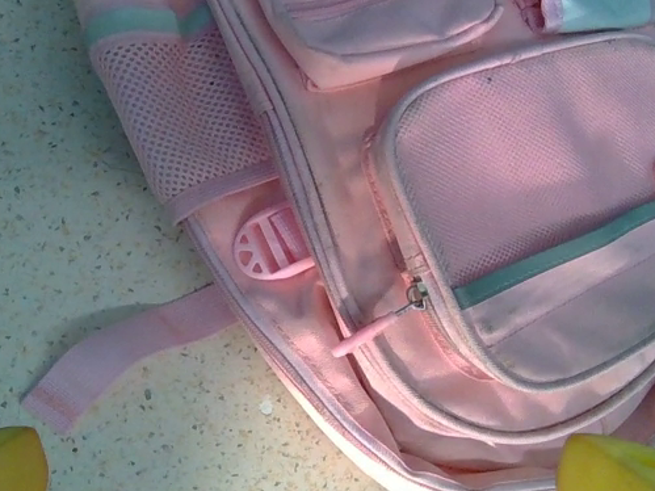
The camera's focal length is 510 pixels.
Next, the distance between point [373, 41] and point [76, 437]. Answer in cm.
22.5

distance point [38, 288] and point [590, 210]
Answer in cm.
27.0

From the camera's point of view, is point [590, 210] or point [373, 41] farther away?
point [590, 210]

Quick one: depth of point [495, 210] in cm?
22.9

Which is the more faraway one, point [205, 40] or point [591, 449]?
point [205, 40]

